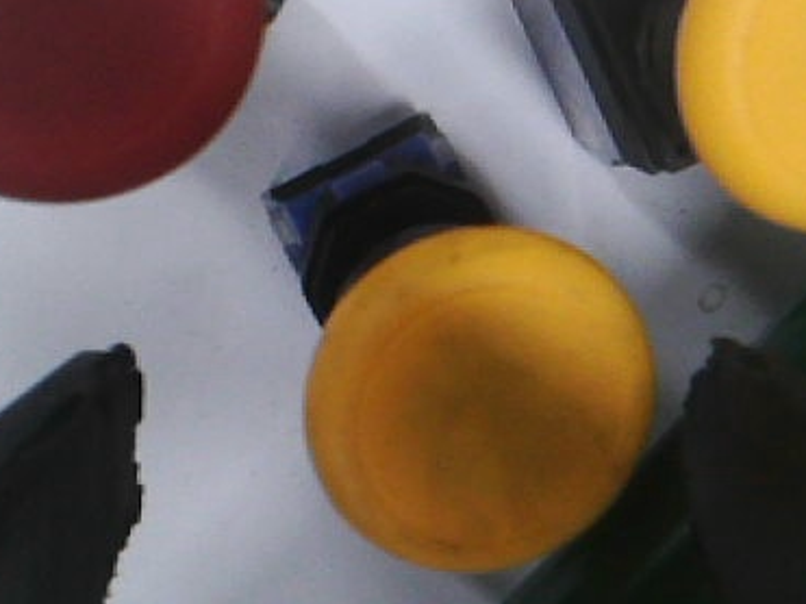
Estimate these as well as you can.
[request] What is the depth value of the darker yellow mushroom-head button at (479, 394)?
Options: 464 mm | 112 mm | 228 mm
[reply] 112 mm
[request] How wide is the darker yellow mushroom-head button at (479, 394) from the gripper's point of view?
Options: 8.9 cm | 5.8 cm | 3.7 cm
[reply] 3.7 cm
